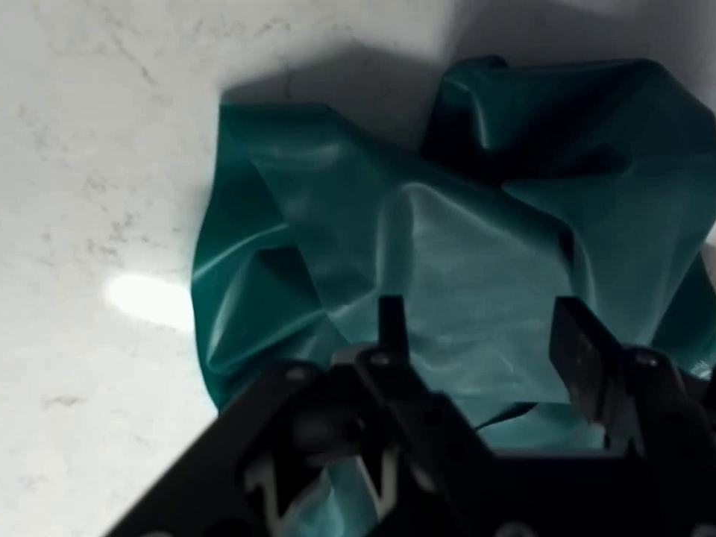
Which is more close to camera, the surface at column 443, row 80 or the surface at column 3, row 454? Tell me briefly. The nearer one is the surface at column 443, row 80.
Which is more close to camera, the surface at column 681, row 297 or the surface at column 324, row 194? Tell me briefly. The nearer one is the surface at column 324, row 194.
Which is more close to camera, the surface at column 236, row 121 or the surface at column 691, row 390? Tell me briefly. The nearer one is the surface at column 691, row 390.
